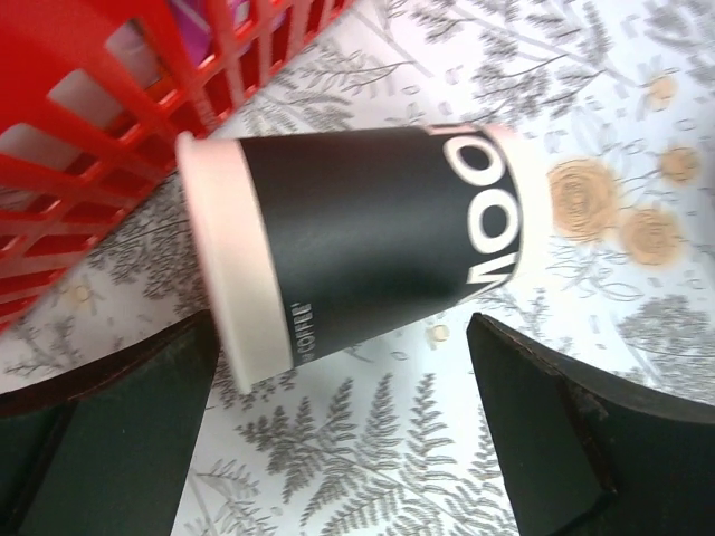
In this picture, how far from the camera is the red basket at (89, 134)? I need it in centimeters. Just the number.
10.4
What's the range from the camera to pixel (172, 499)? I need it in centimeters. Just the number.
11.0
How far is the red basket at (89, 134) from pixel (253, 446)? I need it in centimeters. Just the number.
14.2
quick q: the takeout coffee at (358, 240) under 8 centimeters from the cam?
No
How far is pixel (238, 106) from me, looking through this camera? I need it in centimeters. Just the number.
17.4
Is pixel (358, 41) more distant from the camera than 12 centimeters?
Yes
